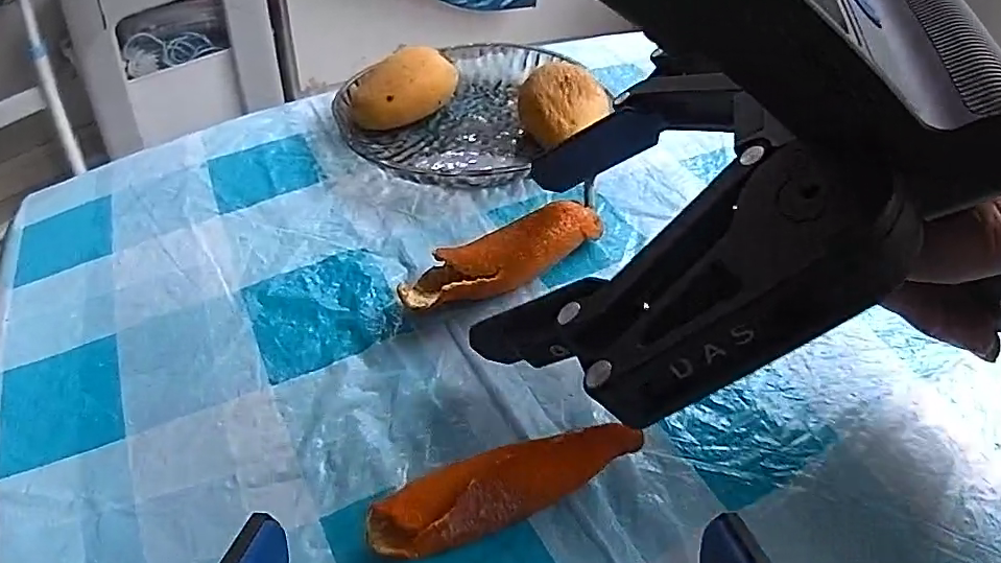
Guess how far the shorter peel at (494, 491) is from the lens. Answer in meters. 0.164 m
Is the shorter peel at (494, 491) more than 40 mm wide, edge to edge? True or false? false
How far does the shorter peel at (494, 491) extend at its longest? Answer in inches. 3.1 in
